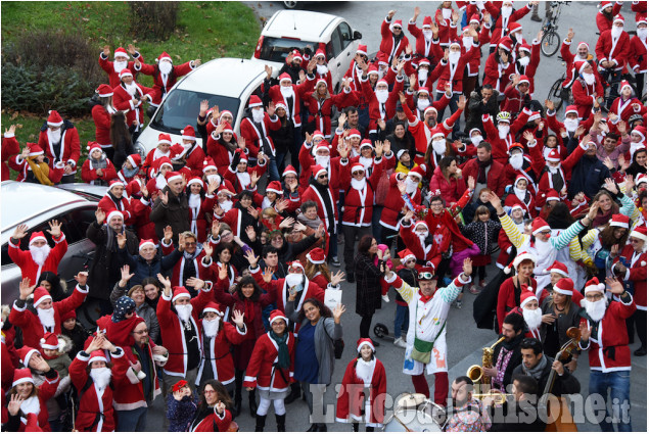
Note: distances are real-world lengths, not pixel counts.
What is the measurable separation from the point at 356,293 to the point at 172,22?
1185cm

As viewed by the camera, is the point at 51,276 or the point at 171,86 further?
the point at 171,86

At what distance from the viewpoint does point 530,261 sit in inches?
348

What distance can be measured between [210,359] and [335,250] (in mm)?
3666

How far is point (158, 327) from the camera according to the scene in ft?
27.3

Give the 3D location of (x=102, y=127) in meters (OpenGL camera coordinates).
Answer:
(-3.52, 1.43, -12.46)

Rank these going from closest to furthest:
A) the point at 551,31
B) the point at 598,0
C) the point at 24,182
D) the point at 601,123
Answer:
the point at 24,182 < the point at 601,123 < the point at 551,31 < the point at 598,0

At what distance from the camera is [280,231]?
9695 millimetres

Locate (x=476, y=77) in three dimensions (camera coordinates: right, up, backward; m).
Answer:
(2.98, 2.74, -15.37)

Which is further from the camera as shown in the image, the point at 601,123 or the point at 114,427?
the point at 601,123

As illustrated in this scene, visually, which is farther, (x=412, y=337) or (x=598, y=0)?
(x=598, y=0)

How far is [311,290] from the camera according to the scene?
28.7 feet

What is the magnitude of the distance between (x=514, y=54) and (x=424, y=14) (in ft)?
22.1

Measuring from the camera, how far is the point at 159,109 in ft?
43.2

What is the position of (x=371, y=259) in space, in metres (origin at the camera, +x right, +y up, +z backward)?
(0.56, -0.51, -9.38)

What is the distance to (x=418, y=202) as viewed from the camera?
36.3 ft

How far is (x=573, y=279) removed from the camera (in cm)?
986

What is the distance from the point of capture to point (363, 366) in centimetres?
779

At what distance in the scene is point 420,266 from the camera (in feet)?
33.6

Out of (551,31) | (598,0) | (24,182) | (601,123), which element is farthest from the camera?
(598,0)

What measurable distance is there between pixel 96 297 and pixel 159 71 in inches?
236

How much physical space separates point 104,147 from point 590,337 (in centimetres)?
806

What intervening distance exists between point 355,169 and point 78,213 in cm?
369
